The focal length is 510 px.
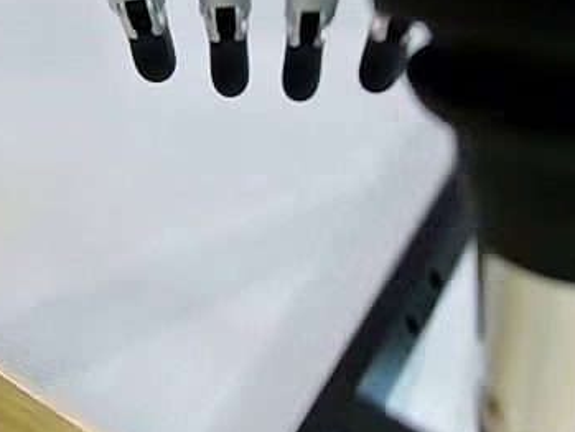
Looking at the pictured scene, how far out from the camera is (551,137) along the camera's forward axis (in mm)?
49

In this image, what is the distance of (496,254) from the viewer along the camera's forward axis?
0.213 ft

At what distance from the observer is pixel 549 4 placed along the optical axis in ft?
0.128

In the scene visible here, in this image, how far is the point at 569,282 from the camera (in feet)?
0.198

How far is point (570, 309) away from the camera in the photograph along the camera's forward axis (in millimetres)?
62

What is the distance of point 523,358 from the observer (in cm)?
7.0

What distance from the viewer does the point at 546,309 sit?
0.207 ft

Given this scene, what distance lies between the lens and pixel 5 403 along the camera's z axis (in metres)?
0.156
